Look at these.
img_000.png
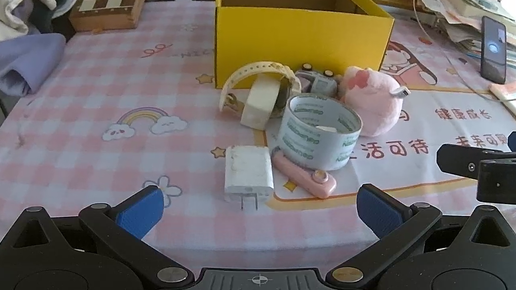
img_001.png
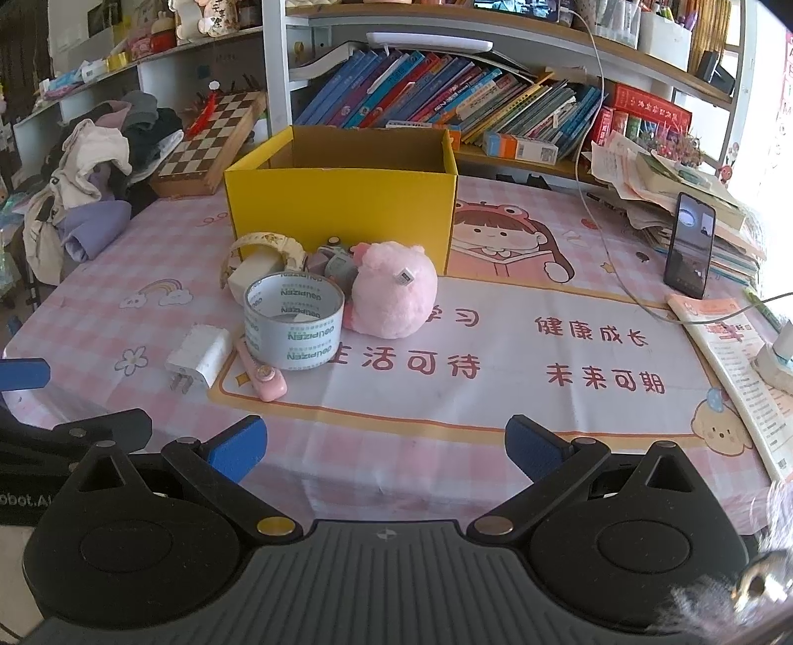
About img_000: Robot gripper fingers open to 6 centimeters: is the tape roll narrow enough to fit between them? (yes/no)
no
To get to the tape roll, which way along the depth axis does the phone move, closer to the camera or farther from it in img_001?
closer
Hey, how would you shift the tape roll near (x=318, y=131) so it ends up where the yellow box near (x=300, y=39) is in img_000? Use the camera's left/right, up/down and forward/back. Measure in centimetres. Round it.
left 0 centimeters, up 11 centimeters, forward 9 centimeters
